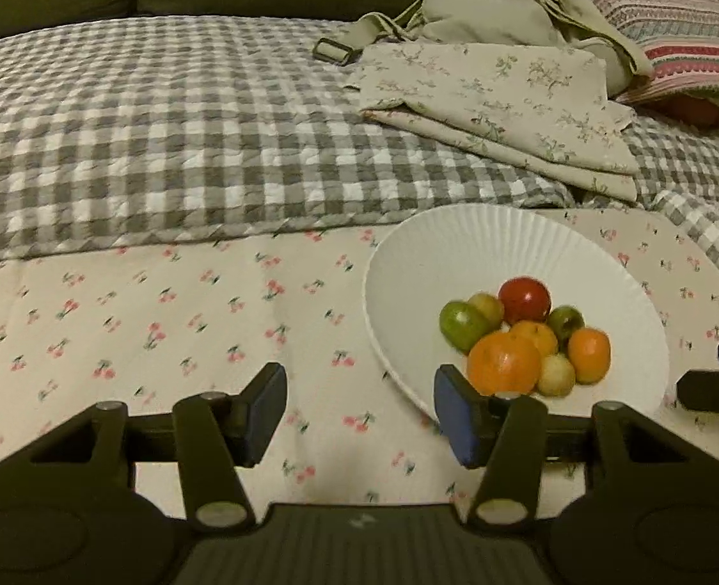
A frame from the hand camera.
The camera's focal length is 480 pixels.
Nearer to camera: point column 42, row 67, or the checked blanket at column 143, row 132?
The checked blanket at column 143, row 132 is closer to the camera.
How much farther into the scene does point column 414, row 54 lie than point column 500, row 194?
Looks like 12.4 centimeters.
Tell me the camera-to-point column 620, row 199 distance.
Close to 42.6 centimeters.
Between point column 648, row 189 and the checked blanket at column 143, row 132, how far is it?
It's about 50.9 centimeters.
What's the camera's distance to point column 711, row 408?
It's 23.9 centimeters away.
